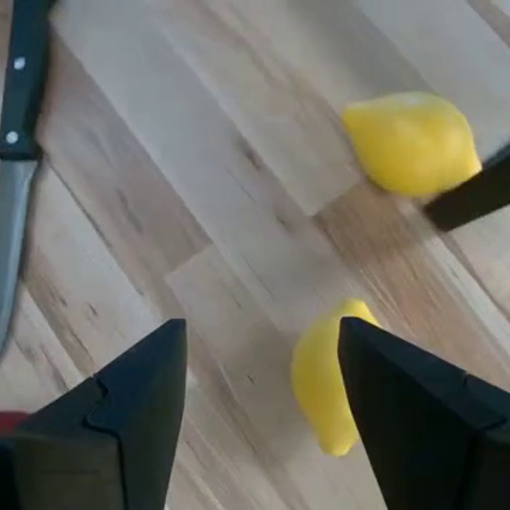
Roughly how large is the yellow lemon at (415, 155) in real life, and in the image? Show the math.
Real size ≈ 4.6 cm
Endpoints: (398, 94), (426, 195)
Size in pixels = √((426 − 398)² + (195 − 94)²) = 105 px
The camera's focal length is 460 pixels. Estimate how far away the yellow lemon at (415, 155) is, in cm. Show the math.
Depth = focal length × real size ÷ size in pixels = 460 × 4.6 ÷ 105 = 20.2 cm
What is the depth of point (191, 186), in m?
0.23
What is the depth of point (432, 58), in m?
0.23
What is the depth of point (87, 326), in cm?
22.3
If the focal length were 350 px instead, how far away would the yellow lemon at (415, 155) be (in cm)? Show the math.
Depth = focal length × real size ÷ size in pixels = 350 × 4.6 ÷ 105 = 15.3 cm
